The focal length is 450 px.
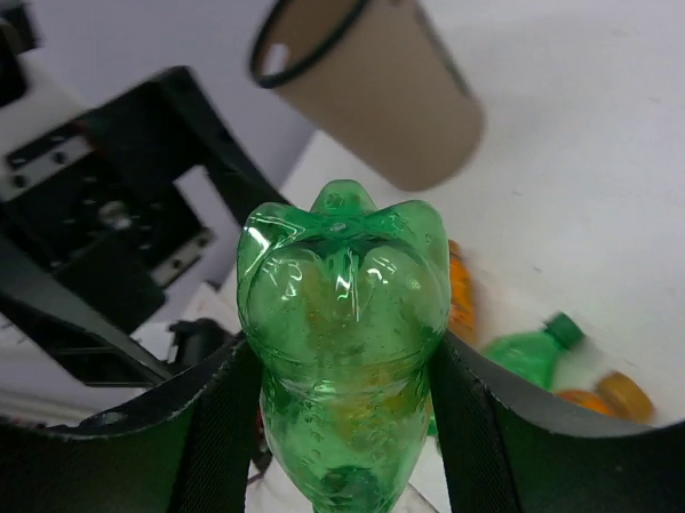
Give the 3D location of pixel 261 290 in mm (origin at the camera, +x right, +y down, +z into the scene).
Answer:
(-18, 8, 102)

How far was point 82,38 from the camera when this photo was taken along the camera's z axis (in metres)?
0.639

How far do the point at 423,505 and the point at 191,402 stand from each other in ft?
1.313

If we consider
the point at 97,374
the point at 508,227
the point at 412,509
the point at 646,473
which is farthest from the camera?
the point at 508,227

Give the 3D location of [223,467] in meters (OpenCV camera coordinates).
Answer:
(-0.025, 0.045, 0.094)

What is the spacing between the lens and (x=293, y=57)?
55.3 cm

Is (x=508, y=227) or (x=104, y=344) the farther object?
(x=508, y=227)

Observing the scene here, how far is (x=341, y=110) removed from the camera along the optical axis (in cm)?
46.8

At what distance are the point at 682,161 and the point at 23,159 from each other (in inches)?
19.14

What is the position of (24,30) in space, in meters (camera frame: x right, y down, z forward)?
(-0.129, -0.092, 0.185)

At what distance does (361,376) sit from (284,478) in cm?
48.9

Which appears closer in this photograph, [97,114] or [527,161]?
[97,114]

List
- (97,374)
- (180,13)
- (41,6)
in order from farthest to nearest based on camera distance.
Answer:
1. (180,13)
2. (41,6)
3. (97,374)

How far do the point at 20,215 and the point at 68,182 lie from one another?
26 millimetres

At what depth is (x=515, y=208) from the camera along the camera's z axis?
0.486 metres

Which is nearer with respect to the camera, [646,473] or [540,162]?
[646,473]

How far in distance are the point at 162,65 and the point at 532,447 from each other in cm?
78.1

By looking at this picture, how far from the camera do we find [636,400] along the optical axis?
30.5 cm

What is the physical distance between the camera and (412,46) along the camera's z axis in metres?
0.442

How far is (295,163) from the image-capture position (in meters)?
0.887

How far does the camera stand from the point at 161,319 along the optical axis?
831mm

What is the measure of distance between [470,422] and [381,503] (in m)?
0.062

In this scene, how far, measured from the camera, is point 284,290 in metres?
0.100
